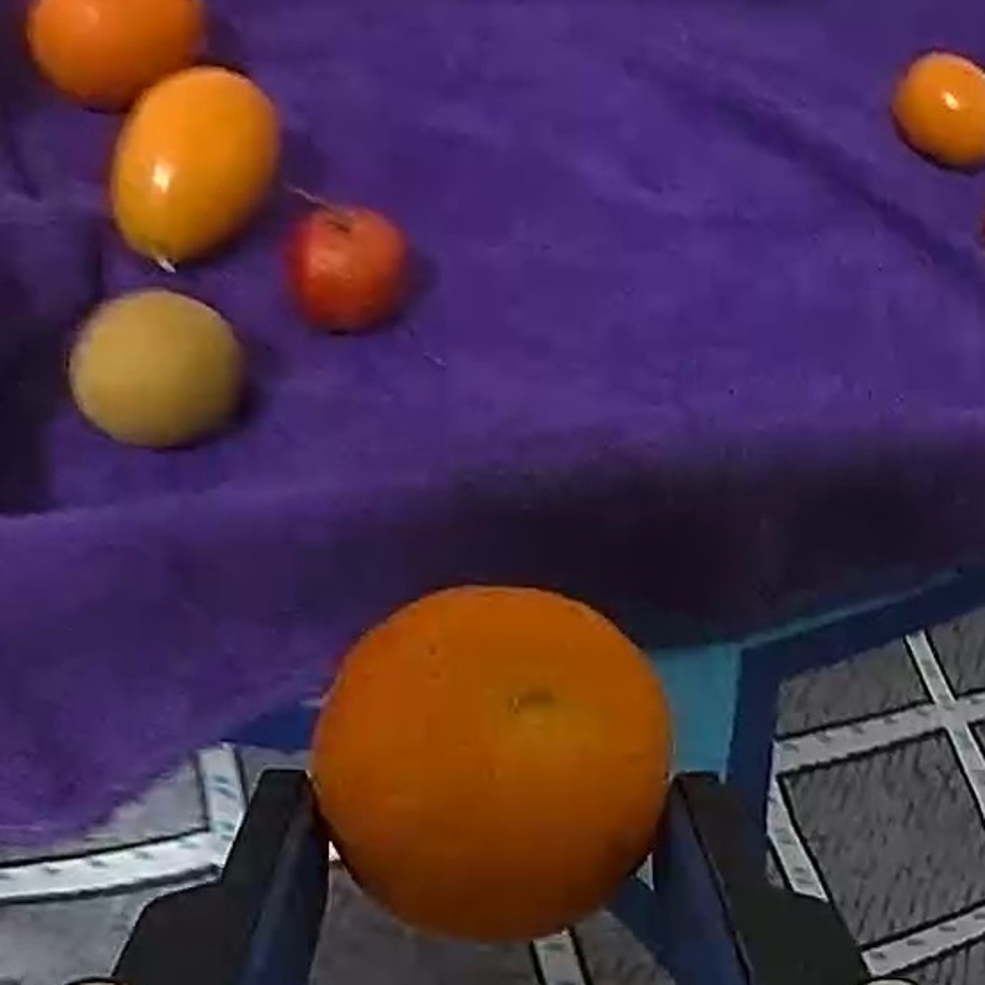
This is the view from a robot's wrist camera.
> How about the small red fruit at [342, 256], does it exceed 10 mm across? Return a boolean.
true
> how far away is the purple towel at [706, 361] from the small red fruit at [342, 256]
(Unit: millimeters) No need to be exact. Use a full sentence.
Taking depth into account, the small red fruit at [342, 256] and the purple towel at [706, 361] are 77 mm apart.
